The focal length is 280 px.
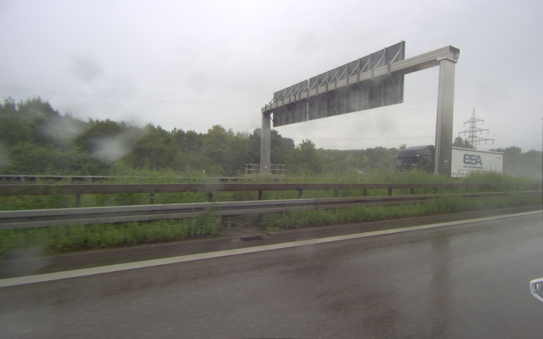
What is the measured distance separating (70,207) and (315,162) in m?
54.2

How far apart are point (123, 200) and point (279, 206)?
362 centimetres

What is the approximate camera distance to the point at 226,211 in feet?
21.4

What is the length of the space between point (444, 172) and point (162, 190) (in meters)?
12.4

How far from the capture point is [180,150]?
1881 inches

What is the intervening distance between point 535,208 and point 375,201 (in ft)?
30.2

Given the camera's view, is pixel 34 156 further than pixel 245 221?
Yes

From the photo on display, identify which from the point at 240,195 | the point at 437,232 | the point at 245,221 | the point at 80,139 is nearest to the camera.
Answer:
the point at 245,221

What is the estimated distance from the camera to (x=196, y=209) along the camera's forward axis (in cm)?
616

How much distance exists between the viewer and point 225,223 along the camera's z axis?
625cm

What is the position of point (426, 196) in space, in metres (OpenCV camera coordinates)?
(5.68, 0.89, 10.38)

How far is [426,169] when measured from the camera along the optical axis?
1272 centimetres

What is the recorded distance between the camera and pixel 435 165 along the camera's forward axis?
14527mm

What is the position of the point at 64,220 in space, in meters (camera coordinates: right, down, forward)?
(-3.72, 0.84, 4.95)

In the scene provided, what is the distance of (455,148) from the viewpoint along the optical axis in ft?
91.0

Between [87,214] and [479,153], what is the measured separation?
119 feet

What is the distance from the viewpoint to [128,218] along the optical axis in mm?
5523

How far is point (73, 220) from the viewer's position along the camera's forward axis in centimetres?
503

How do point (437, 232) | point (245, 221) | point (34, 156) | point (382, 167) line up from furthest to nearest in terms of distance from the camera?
point (34, 156) > point (382, 167) > point (437, 232) > point (245, 221)

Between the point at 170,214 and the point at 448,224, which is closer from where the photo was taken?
the point at 170,214

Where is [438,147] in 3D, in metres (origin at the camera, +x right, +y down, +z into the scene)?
(8.67, -1.24, 14.62)

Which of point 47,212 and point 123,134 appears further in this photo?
point 123,134

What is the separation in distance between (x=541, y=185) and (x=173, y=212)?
848 inches
